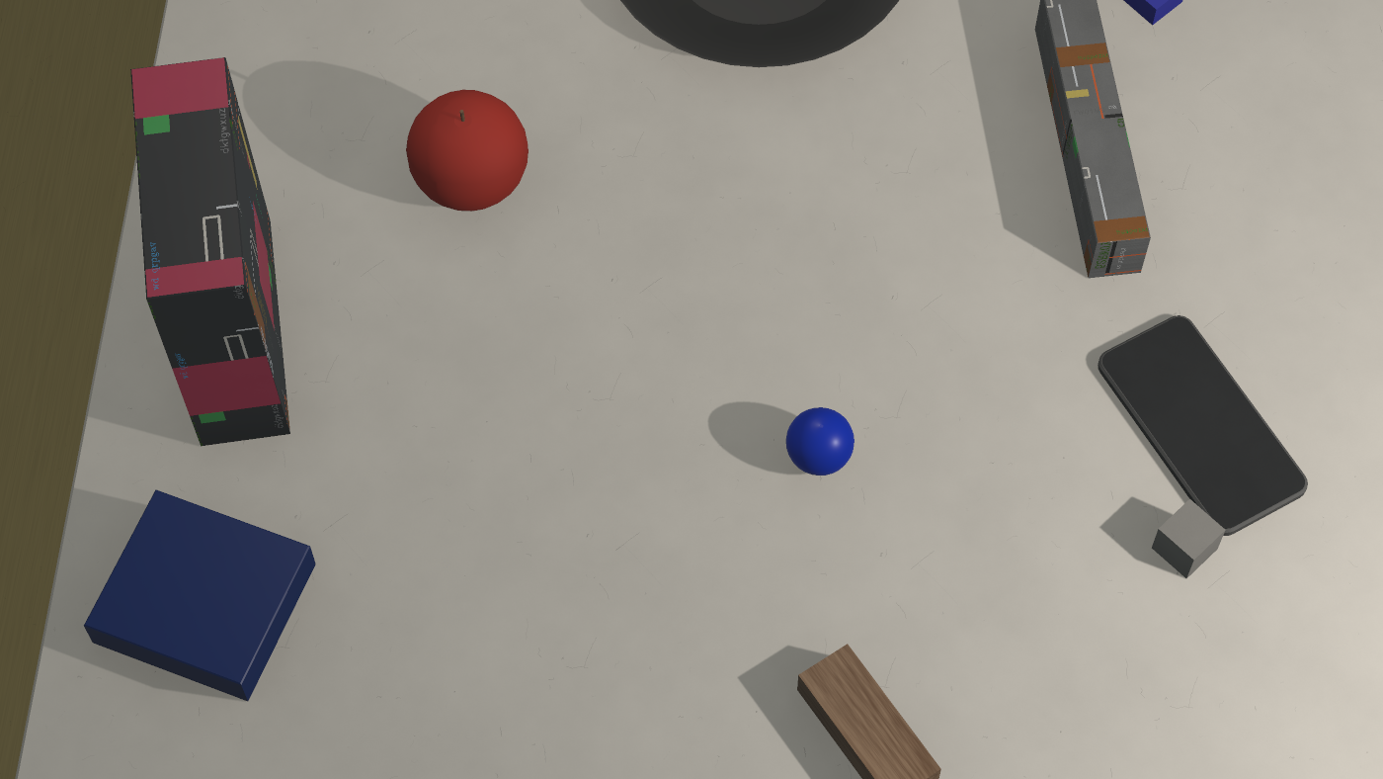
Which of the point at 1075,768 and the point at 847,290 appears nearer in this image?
the point at 1075,768

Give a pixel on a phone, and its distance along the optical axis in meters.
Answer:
(1202,424), 1.733 meters

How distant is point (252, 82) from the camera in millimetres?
1864

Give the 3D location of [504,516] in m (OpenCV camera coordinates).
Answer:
(-0.117, 0.079, 1.714)

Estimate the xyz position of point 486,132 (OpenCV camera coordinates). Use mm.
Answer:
(-132, -165, 1760)

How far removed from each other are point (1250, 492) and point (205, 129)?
0.678m

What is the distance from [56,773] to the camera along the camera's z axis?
64.49 inches

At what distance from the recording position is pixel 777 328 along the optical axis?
5.823 ft

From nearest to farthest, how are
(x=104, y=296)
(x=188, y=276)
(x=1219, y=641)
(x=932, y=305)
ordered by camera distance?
(x=188, y=276), (x=1219, y=641), (x=932, y=305), (x=104, y=296)

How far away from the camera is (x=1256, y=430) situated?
5.678 feet

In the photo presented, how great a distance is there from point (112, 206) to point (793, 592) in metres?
1.304

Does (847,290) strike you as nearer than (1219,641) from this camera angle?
No

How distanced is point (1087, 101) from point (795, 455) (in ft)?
1.039

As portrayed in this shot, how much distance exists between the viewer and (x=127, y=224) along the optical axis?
181.2 centimetres

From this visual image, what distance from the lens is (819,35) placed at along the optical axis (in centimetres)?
186.3

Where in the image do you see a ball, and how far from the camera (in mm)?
[820, 441], 1692 mm

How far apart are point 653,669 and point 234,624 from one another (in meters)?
0.254

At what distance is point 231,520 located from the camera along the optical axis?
1.682 metres

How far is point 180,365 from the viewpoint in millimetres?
1640
